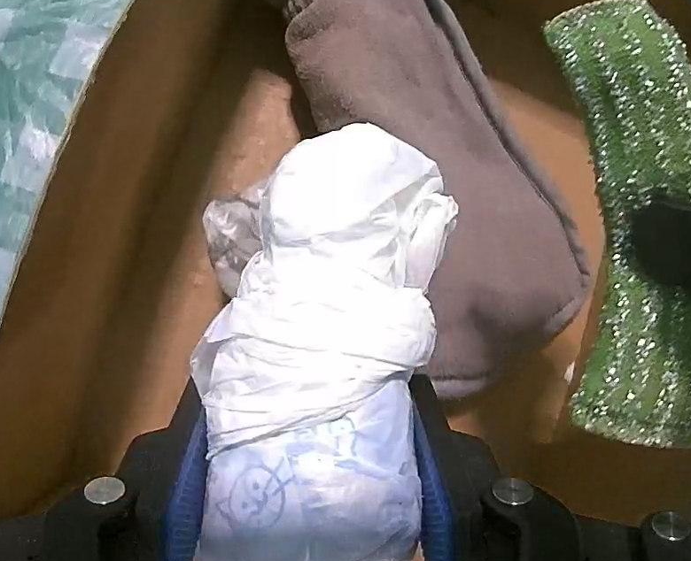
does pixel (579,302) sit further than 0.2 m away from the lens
yep

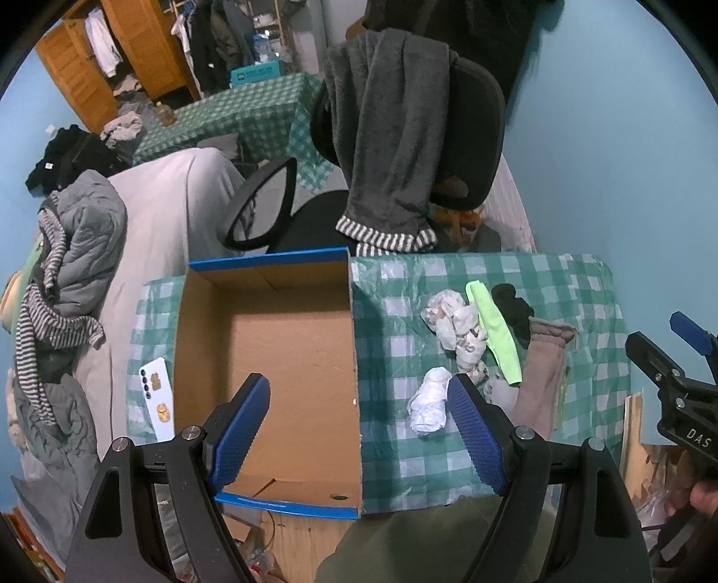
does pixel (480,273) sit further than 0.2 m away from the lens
yep

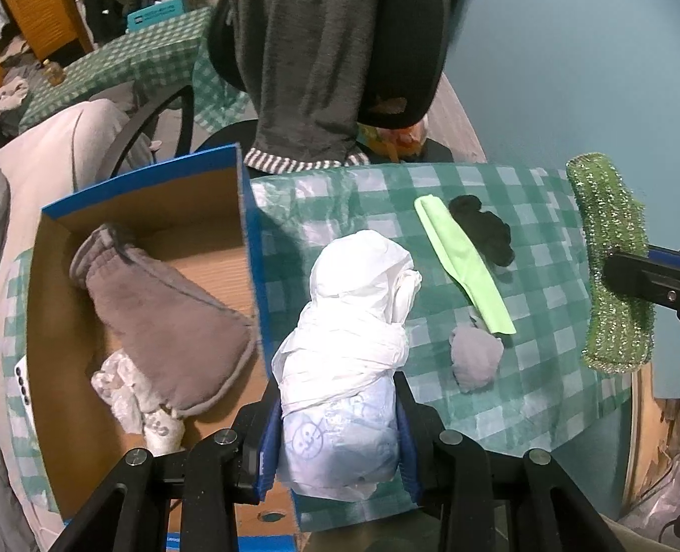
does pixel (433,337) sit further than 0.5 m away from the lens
nope

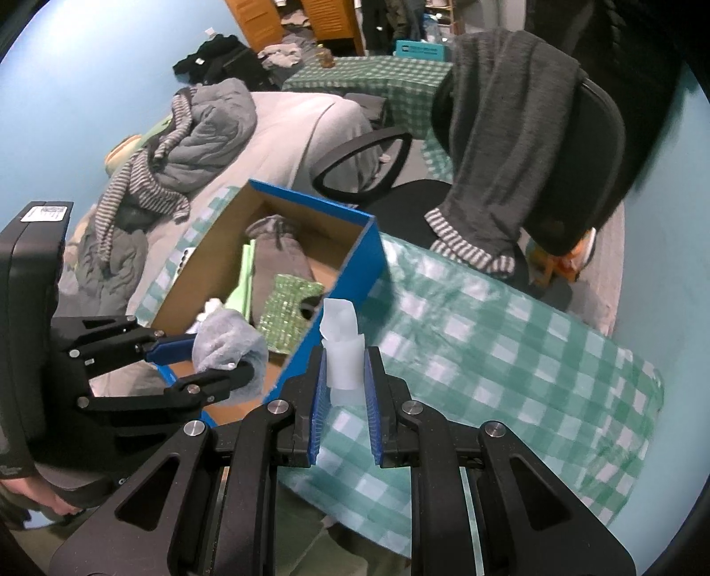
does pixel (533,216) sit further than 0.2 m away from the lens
yep

